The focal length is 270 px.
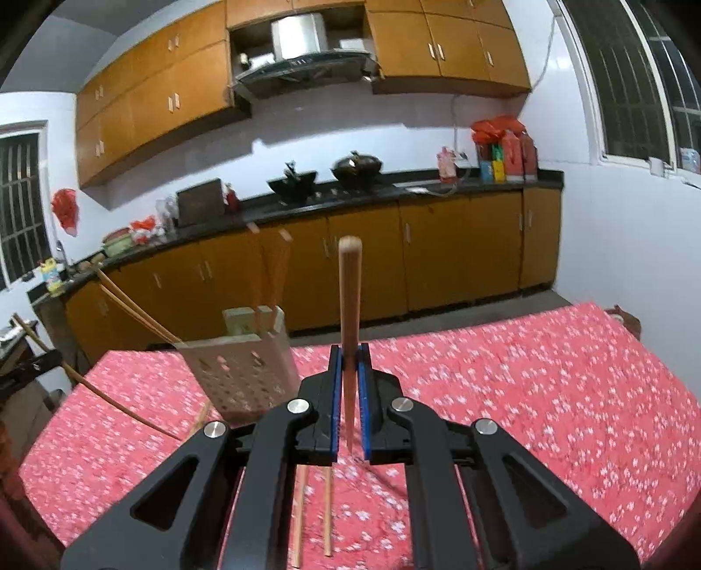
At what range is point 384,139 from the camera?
66.96 inches

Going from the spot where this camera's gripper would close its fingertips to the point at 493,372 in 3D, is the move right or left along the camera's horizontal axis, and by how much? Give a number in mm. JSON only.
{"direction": "right", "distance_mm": 208}

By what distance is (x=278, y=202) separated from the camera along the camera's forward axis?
1.704 meters

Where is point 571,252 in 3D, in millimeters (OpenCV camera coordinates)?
(1467, -216, 1337)

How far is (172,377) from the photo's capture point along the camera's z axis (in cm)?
41.4

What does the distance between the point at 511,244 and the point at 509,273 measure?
0.196 meters

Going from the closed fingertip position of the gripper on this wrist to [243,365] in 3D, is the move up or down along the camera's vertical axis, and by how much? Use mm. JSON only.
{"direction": "down", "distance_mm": 53}

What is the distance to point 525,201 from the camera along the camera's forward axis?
133.3 centimetres

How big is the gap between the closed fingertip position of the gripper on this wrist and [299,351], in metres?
0.353

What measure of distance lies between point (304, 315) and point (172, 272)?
2.896 ft

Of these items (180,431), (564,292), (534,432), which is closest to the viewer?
(534,432)

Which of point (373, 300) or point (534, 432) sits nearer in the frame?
point (534, 432)

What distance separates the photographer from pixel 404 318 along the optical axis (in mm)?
1662

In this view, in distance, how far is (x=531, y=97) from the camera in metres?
1.254

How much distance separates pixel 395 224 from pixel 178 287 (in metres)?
1.363

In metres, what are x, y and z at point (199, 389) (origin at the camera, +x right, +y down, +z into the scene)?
(-0.258, 0.178, 0.386)

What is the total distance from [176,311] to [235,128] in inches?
53.52

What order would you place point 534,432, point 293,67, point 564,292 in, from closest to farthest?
point 534,432
point 293,67
point 564,292

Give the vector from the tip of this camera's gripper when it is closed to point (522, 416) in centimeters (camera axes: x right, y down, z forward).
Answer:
(21.3, 12.7, 12.8)

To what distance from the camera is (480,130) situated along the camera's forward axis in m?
1.579

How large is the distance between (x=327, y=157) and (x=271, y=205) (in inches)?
20.62

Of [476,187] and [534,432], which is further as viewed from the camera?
[476,187]

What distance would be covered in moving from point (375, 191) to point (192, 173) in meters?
1.420

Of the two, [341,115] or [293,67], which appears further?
[341,115]

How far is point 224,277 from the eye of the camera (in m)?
1.452

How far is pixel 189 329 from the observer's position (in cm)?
158.9

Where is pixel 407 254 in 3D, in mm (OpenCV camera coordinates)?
(313, -163, 1450)
